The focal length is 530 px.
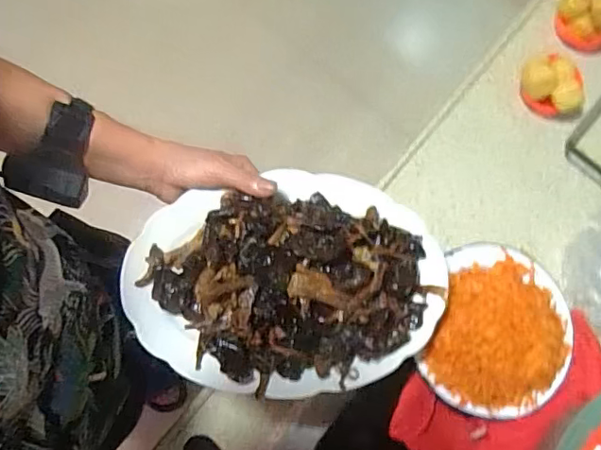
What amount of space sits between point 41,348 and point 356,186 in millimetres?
305

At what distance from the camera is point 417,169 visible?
0.69 meters

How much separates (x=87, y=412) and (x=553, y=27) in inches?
29.44

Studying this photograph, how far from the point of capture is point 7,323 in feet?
1.04

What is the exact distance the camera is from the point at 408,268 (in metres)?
0.49

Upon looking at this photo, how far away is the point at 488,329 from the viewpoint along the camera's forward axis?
0.51 meters

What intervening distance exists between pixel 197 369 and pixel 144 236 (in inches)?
5.18

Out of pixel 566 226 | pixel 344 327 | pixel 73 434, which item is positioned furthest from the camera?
pixel 566 226

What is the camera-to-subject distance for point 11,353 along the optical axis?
12.53 inches

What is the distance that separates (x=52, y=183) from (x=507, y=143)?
563 mm

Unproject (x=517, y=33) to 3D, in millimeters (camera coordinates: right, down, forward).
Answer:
(307, -271, 747)

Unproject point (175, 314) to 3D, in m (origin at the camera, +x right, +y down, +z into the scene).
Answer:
(-0.114, 0.082, 0.483)

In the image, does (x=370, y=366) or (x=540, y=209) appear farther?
(x=540, y=209)

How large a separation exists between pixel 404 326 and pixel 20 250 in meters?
0.32

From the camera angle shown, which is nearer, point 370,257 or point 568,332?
point 370,257

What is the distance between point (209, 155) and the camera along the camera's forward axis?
1.649 feet

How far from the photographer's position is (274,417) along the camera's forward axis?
2.038ft

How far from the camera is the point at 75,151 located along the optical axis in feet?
1.59

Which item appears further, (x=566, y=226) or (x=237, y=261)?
(x=566, y=226)

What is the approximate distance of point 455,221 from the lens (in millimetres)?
694

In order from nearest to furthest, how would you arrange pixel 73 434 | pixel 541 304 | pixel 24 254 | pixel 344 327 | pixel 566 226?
1. pixel 24 254
2. pixel 73 434
3. pixel 344 327
4. pixel 541 304
5. pixel 566 226

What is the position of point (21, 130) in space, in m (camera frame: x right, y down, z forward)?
(-0.246, -0.083, 0.466)

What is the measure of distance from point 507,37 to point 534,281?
1.230ft
